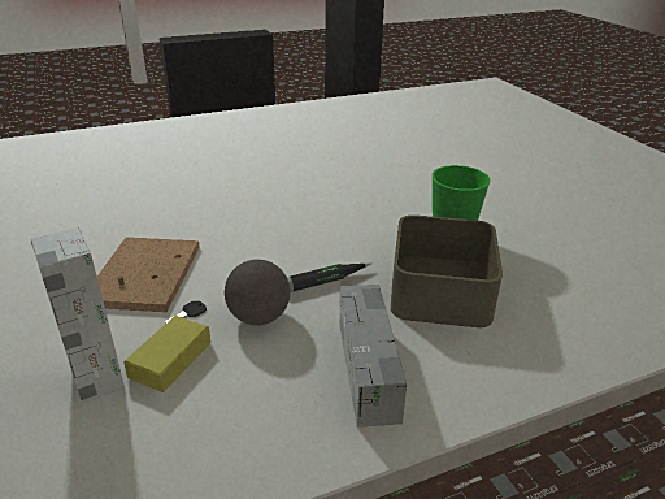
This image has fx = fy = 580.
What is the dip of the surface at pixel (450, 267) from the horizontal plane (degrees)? 1°
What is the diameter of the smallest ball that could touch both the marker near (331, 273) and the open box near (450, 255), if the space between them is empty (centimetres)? 3 centimeters
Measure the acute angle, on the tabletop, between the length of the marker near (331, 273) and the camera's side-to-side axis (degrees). 25°
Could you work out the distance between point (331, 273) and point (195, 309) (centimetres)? 15 centimeters
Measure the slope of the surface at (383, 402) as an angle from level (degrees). 90°
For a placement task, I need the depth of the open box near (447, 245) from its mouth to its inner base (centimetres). 5 centimeters
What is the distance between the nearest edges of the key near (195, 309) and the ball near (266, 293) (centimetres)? 3 centimeters
